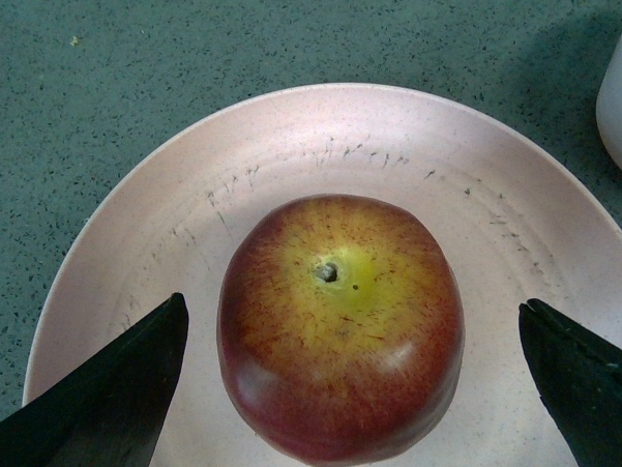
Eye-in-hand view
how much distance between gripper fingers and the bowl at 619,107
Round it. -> 15 cm
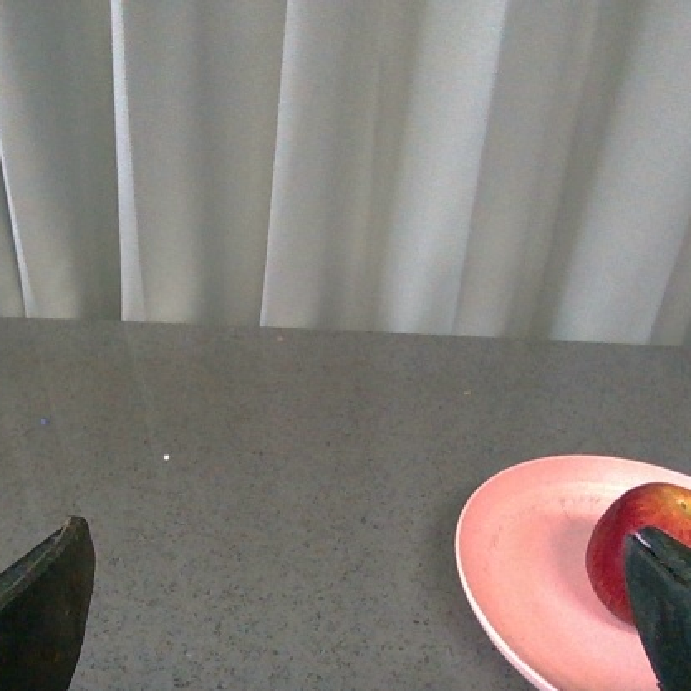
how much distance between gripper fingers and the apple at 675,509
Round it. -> 33 cm
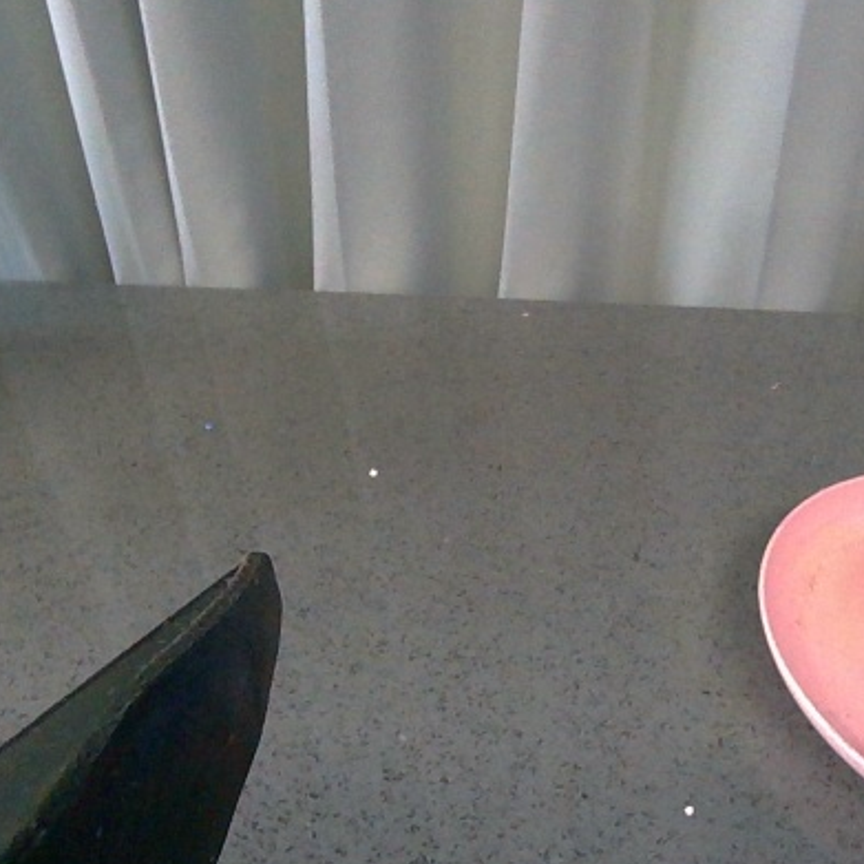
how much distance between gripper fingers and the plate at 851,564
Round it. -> 39 cm
